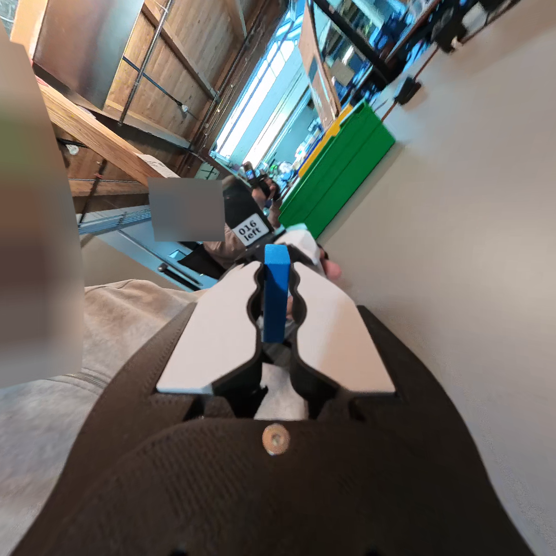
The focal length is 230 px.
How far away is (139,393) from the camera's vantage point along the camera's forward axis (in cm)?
6.2

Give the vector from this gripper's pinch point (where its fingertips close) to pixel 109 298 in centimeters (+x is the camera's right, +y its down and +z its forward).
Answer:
(-26.1, 4.0, 21.6)

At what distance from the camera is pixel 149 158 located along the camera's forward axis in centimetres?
193.0

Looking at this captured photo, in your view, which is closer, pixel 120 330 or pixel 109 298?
pixel 120 330

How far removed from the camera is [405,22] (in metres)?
4.251

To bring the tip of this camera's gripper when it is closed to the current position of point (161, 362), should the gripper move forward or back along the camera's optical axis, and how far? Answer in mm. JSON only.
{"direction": "back", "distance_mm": 75}

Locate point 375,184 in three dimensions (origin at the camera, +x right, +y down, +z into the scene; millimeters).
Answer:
(178, -171, 428)

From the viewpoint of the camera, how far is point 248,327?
84 millimetres

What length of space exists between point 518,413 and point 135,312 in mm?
411

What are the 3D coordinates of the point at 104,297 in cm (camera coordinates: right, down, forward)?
(-26.9, 3.0, 36.2)

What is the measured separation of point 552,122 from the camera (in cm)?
17.5

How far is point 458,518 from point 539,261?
151mm

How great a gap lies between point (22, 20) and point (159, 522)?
116.10 inches

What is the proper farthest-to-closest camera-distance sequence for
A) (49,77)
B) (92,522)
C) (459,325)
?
(49,77) > (459,325) > (92,522)

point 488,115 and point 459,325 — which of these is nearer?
point 459,325

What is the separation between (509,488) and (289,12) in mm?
7341

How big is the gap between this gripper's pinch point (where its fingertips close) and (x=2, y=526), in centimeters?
24.4

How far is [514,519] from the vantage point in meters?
0.085

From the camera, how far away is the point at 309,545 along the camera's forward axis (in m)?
0.038

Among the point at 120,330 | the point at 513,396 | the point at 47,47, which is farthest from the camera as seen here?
the point at 47,47

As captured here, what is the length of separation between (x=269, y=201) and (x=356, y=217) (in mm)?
616

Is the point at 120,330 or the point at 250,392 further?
the point at 120,330

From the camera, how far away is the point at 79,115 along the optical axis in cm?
173.1

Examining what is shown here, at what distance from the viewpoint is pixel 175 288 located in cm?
414.8

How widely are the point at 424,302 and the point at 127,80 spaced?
4767 millimetres

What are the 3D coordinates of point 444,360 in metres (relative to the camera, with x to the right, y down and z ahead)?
(0.100, 0.050, 0.140)

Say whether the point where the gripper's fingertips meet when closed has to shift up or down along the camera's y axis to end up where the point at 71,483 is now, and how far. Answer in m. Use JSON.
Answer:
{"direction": "down", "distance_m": 0.048}
